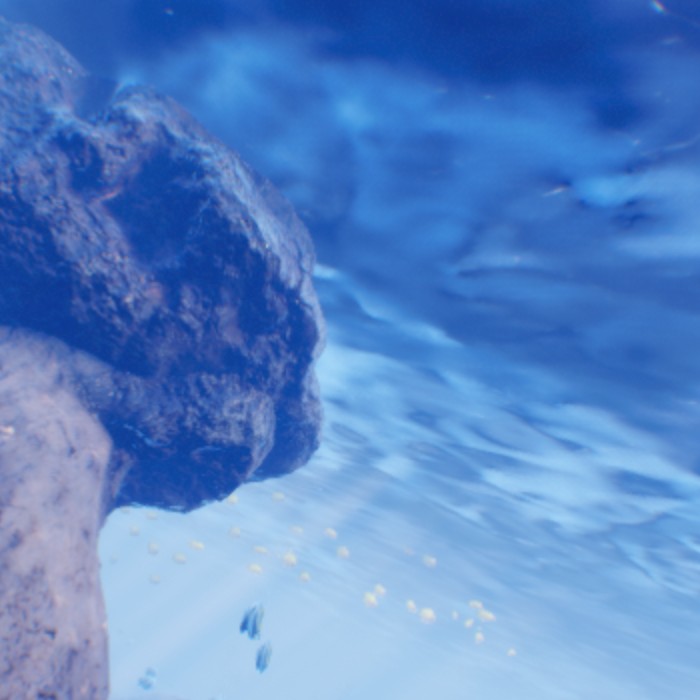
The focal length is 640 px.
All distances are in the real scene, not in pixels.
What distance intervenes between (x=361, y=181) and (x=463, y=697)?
80.4 metres

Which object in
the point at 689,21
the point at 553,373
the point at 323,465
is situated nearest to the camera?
the point at 689,21

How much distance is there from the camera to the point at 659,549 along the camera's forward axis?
632 inches

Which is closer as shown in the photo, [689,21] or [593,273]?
[689,21]

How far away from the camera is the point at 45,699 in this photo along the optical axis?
205 inches

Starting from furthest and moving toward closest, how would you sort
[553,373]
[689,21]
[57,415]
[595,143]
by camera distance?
[553,373] → [595,143] → [57,415] → [689,21]

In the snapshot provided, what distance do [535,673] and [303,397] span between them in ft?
121

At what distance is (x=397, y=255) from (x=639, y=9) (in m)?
4.62

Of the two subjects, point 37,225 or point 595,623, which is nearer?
point 37,225

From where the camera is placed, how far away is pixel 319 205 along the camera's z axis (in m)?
10.2

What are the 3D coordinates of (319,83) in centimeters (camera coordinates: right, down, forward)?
(-46, -317, 837)

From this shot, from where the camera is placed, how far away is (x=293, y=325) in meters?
8.73

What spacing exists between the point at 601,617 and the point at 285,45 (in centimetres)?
2185

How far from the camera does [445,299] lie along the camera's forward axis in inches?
433

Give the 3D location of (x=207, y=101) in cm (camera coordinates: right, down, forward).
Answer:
(-206, -338, 927)

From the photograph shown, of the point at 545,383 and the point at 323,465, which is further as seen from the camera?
the point at 323,465

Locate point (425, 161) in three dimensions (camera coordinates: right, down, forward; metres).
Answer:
(0.86, -2.32, 8.79)

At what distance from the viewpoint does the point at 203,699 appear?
2418 inches

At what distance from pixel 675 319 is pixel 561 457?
525 centimetres

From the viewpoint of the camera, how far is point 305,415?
955 cm

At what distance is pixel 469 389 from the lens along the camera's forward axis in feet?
43.1

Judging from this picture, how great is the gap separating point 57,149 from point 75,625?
220 inches

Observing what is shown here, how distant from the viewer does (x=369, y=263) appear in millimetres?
10962
